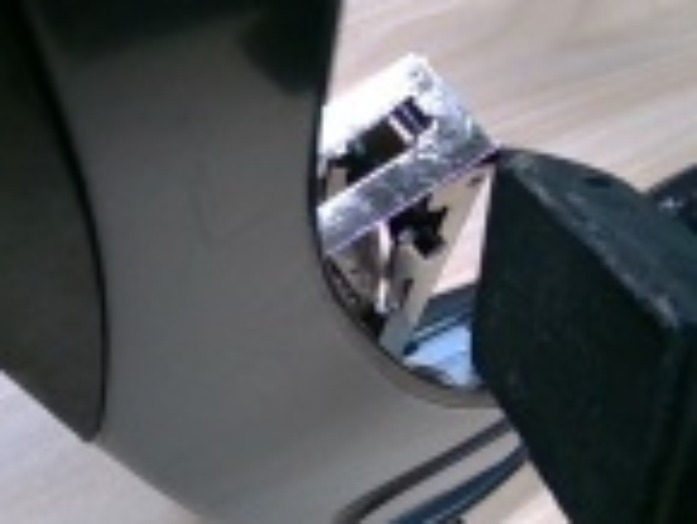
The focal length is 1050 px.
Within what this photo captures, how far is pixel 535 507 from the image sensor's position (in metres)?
0.264

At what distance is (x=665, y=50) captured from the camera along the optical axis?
0.401 m

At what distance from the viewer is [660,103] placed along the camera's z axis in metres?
0.382

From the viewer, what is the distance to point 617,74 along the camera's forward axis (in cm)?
38.2

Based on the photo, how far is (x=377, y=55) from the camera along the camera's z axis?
339 millimetres

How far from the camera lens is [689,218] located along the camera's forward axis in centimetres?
32.0

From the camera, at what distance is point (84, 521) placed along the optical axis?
0.706 feet

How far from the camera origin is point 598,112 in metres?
0.365
